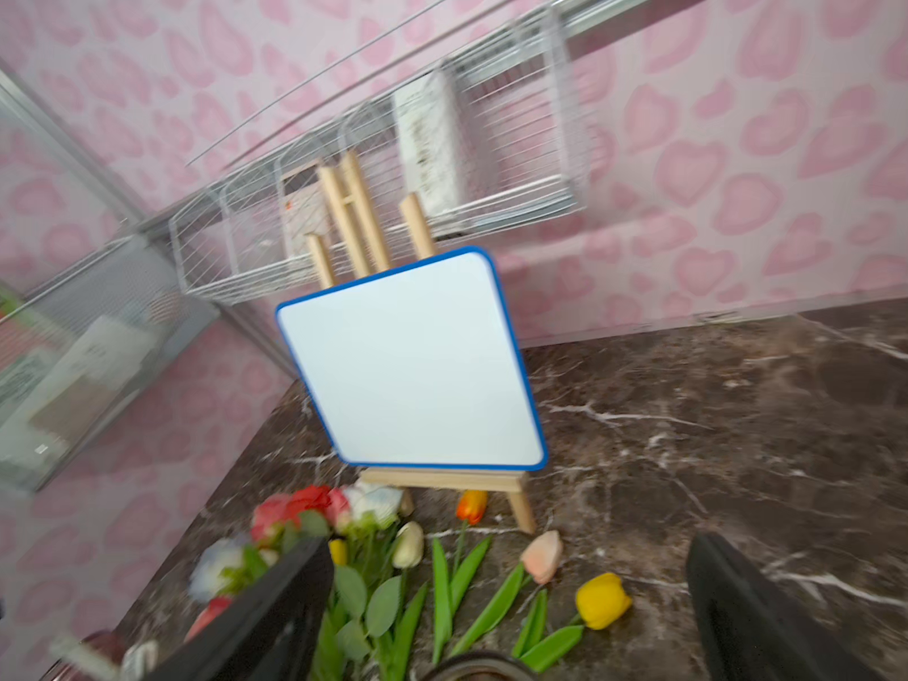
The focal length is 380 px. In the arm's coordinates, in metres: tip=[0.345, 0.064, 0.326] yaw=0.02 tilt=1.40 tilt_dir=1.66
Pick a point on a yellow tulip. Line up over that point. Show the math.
Yellow tulip: pixel (602, 601)
Going straight down, the gripper lands: below the picture
Error right in the picture: about -0.027 m
Error up in the picture: about 0.093 m
Picture right, in the arm's axes = (cos(yaw), sin(yaw)) = (cos(0.02), sin(0.02)) = (1.000, 0.020)
Picture up, in the arm's axes = (-sin(yaw), cos(yaw)) = (-0.020, 1.000)
Move = error right * picture right + error up * picture up = -0.027 * (1.000, 0.020) + 0.093 * (-0.020, 1.000) = (-0.029, 0.092) m
Target = tip + move = (0.345, 0.064) + (-0.029, 0.092) = (0.316, 0.156) m
Distance to move = sqrt((-0.029)^2 + 0.092^2) = 0.096 m
Lined up already (within 0.02 m)? 0.096 >= 0.02, so no
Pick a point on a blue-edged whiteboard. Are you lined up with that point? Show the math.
Blue-edged whiteboard: pixel (402, 341)
Going straight down, the gripper lands: below the picture
Error right in the picture: about -0.134 m
Error up in the picture: about 0.239 m
Picture right, in the arm's axes = (cos(yaw), sin(yaw)) = (cos(0.02), sin(0.02)) = (1.000, 0.020)
Picture up, in the arm's axes = (-sin(yaw), cos(yaw)) = (-0.020, 1.000)
Move = error right * picture right + error up * picture up = -0.134 * (1.000, 0.020) + 0.239 * (-0.020, 1.000) = (-0.139, 0.236) m
Target = tip + move = (0.345, 0.064) + (-0.139, 0.236) = (0.206, 0.300) m
Distance to move = sqrt((-0.139)^2 + 0.236^2) = 0.274 m
Lined up (within 0.02 m)? 0.274 >= 0.02, so no
